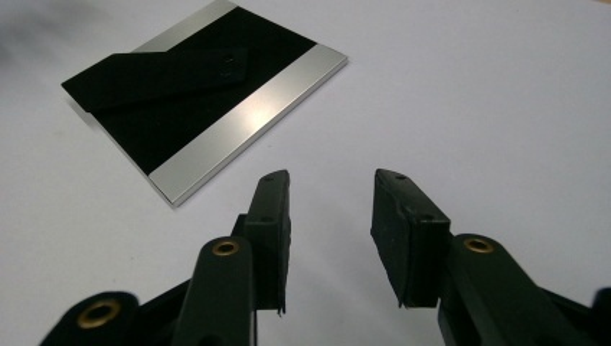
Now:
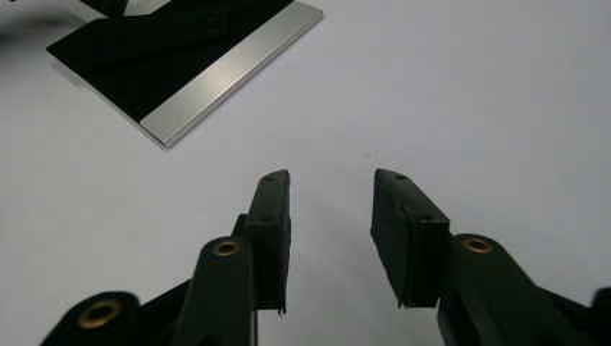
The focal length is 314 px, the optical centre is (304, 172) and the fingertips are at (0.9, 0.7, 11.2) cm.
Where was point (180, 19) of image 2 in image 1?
[197, 59]
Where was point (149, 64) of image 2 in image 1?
[162, 108]
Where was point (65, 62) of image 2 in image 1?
[79, 101]
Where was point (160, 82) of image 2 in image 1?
[173, 131]
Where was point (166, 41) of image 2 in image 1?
[181, 84]
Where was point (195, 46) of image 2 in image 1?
[211, 91]
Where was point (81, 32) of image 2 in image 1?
[96, 68]
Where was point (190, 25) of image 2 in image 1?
[208, 67]
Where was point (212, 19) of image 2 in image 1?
[231, 61]
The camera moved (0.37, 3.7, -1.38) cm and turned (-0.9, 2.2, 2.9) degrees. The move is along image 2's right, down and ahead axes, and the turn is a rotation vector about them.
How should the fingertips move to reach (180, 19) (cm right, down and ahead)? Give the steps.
In image 1: (197, 59)
Lens distortion: small
Without the rotation = (197, 59) rotated by (0.9, -2.2, -2.9) degrees = (177, 58)
Parallax in y = 58 − 19 = 39 px
Pixels from centre = 58 − 172 = -114 px
Depth = (focal length × move down − pixels from centre × move ahead) / parallax = (314 × 3.7 − (-114) × (-1.38)) / 39 = (1161.8 − 157.32) / 39 = 1004.48 / 39 = 25.8 cm
Right of the camera ≈ -10.3 cm
Down from the camera ≈ -12.7 cm
From the fingertips = (right, down, depth) − fingertips = (-10.3, -12.7, 25.8) − (0.9, 0.7, 11.2) = (-11.2, -13.4, 14.6) cm
Between the fingers? no
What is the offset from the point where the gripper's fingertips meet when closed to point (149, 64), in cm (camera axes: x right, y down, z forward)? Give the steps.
In image 1: (162, 108)
Lens distortion: small
Without the rotation = (162, 108) rotated by (0.9, -2.2, -2.9) degrees = (143, 109)
Parallax in y = 109 − 64 = 45 px
Pixels from centre = 109 − 172 = -63 px
Depth = (focal length × move down − pixels from centre × move ahead) / parallax = (314 × 3.7 − (-63) × (-1.38)) / 45 = (1161.8 − 86.94) / 45 = 1074.86 / 45 = 23.9 cm
Right of the camera ≈ -11.9 cm
Down from the camera ≈ -8.3 cm
From the fingertips = (right, down, depth) − fingertips = (-11.9, -8.3, 23.9) − (0.9, 0.7, 11.2) = (-12.8, -9.0, 12.7) cm
Between the fingers? no
